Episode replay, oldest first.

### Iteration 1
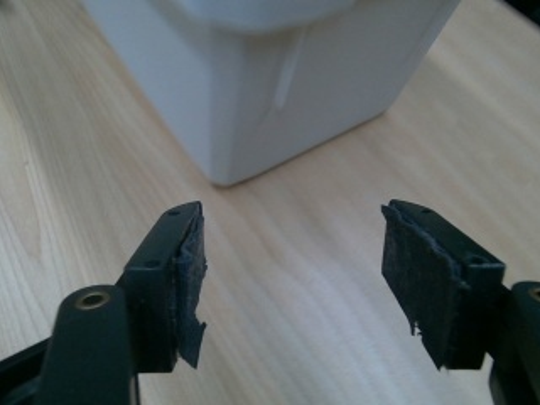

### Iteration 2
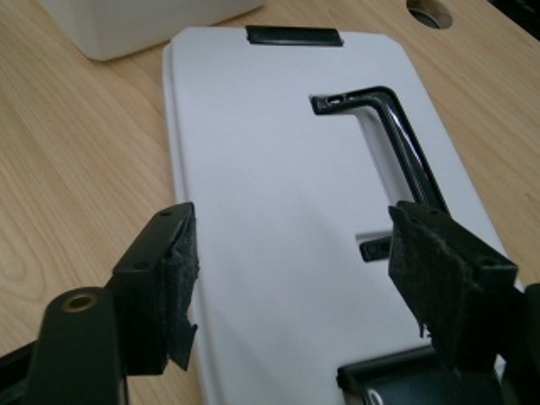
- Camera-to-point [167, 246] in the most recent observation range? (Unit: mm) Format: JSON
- {"result_mm": 78}
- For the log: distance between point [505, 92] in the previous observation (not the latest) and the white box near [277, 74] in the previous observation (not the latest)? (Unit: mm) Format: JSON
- {"result_mm": 256}
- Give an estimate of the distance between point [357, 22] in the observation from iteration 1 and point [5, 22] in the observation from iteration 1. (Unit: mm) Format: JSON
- {"result_mm": 254}
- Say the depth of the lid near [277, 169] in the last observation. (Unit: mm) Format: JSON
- {"result_mm": 201}
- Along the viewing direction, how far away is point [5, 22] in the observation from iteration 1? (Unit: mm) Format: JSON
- {"result_mm": 259}
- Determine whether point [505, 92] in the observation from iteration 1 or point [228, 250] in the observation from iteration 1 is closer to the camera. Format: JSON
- {"result": "point [228, 250] in the observation from iteration 1"}
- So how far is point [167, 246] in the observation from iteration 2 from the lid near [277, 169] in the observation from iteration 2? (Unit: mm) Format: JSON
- {"result_mm": 128}
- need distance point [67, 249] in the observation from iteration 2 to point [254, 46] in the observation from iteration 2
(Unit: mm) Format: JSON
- {"result_mm": 165}
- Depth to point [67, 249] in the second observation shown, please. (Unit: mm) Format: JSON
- {"result_mm": 182}
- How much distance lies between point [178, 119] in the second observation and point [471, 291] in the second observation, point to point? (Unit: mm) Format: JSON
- {"result_mm": 172}
